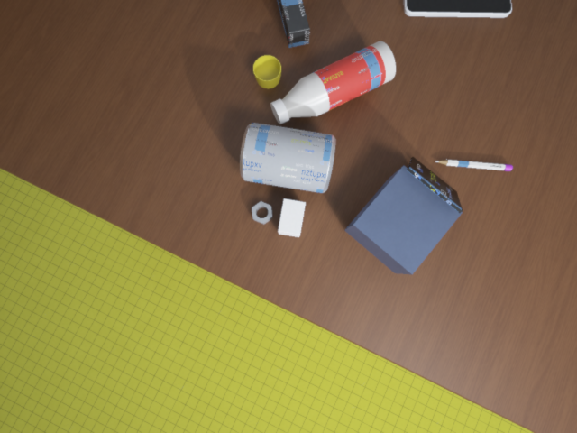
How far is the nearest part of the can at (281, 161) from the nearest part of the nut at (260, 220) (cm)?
2.4

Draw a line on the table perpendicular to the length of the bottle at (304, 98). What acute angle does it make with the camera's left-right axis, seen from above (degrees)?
64

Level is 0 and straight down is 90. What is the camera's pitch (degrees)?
82

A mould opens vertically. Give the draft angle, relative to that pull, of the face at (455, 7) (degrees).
89

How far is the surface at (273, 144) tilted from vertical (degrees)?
88

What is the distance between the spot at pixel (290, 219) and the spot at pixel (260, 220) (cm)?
4.7

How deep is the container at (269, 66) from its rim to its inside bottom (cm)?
1.7

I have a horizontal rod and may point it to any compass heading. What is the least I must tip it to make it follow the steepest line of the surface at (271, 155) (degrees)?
18

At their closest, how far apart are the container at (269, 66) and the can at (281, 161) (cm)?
7.2

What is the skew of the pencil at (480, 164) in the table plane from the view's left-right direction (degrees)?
5

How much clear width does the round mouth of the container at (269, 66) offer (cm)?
3.7

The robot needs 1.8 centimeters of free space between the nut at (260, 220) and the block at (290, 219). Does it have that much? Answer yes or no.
No

